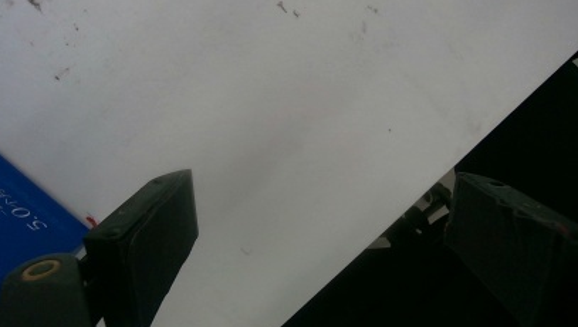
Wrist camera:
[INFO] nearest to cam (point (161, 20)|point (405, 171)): Point (161, 20)
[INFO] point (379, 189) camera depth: 22.1 centimeters
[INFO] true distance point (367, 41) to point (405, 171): 9.4 centimeters
